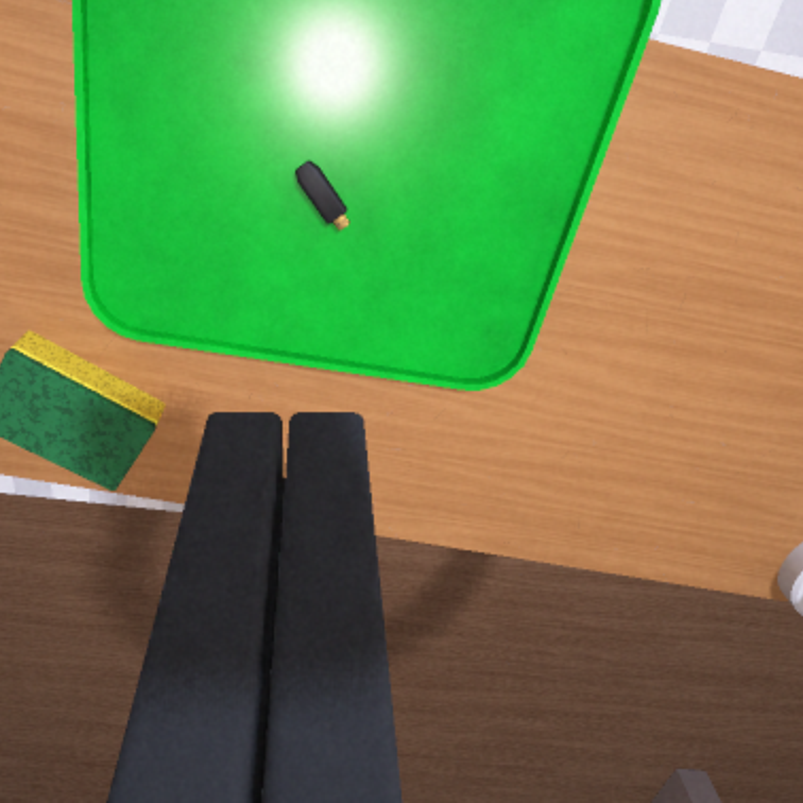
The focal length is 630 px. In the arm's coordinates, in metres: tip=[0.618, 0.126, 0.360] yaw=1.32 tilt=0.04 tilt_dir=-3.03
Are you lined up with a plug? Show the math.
Plug: at (321, 194)
Where the gripper would land: (318, 156)
Offset right in the picture: about 0.002 m
Offset up in the picture: about -0.018 m
Picture right, in the arm's axes = (cos(yaw), sin(yaw)) = (cos(1.32), sin(1.32)) = (0.248, 0.969)
Picture up, in the arm's axes = (-sin(yaw), cos(yaw)) = (-0.969, 0.248)
Move = offset right * picture right + offset up * picture up = 0.002 * (0.248, 0.969) + (-0.018) * (-0.969, 0.248) = (0.018, -0.003) m
New position = tip + move = (0.618, 0.126) + (0.018, -0.003) = (0.636, 0.123) m
Distance to move = sqrt(0.018^2 + (-0.003)^2) = 0.018 m
Lined up (within 0.02 m)? 0.018 < 0.02, so yes
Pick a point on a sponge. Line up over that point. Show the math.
Sponge: at (69, 411)
Where the gripper would land: (318, 156)
Offset right in the picture: about -0.153 m
Offset up in the picture: about -0.144 m
Picture right, in the arm's axes = (cos(yaw), sin(yaw)) = (cos(1.32), sin(1.32)) = (0.248, 0.969)
Picture up, in the arm's axes = (-sin(yaw), cos(yaw)) = (-0.969, 0.248)
Move = offset right * picture right + offset up * picture up = -0.153 * (0.248, 0.969) + (-0.144) * (-0.969, 0.248) = (0.102, -0.184) m
New position = tip + move = (0.618, 0.126) + (0.102, -0.184) = (0.720, -0.058) m
Distance to move = sqrt(0.102^2 + (-0.184)^2) = 0.210 m
Lined up already (within 0.02 m)? 0.210 >= 0.02, so no
